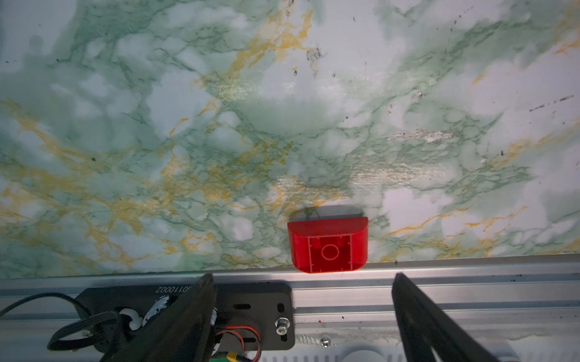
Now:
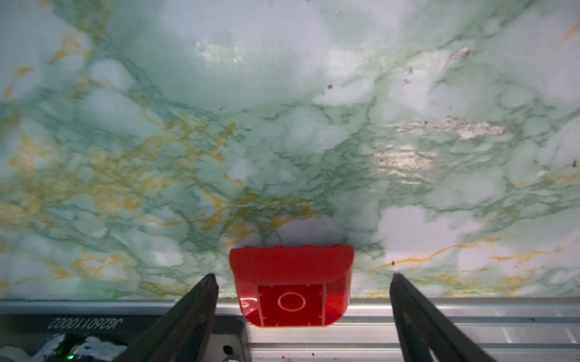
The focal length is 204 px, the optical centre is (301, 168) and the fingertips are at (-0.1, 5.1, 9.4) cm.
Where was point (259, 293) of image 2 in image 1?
[309, 244]
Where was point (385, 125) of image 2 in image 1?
[380, 136]
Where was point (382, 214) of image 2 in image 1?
[384, 194]
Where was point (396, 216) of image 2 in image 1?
[394, 195]
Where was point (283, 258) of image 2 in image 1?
[323, 224]
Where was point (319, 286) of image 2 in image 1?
[348, 237]
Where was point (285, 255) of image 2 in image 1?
[323, 223]
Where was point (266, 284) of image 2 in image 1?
[314, 237]
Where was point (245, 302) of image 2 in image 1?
[299, 255]
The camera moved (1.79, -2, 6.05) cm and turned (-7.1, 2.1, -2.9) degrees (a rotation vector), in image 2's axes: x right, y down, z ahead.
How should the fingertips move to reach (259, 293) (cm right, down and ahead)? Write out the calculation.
Match in image 1: (309, 244)
Lens distortion: small
Without the rotation = (309, 244) rotated by (7.1, -2.1, 2.9) degrees = (298, 216)
Shift in y = 216 - 293 = -77 px
Pixels from centre = 216 - 168 = 48 px
Depth = (focal length * move down - pixels from centre * move ahead) / shift = (204 * (-2) - 48 * 6.05) / (-77) = (-408 - 290.4) / (-77) = -698.4 / (-77) = 9.1 cm
Right of the camera ≈ -1.9 cm
Down from the camera ≈ 5.2 cm
From the fingertips = (right, down, depth) - fingertips = (-1.9, 5.2, 9.1) - (-0.1, 5.1, 9.4) = (-1.8, 0.1, -0.3) cm
Would the fingertips close on that exact spot? yes
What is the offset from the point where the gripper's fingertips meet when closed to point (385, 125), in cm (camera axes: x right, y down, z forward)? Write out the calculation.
Match in image 1: (380, 136)
Lens distortion: small, but non-square pixels can throw off triangulation
Depth ≈ 8.6 cm
Right of the camera = (x - centre x) * depth / focal length = (385 - 301) * 8.6 / 204 = 3.5 cm
Down from the camera = (y - centre y) * depth / focal length = (125 - 168) * 8.6 / 204 = -1.8 cm
From the fingertips = (right, down, depth) - fingertips = (3.5, -1.8, 8.6) - (-0.1, 5.1, 9.4) = (3.6, -6.9, -0.8) cm
Would the fingertips close on that exact spot? no
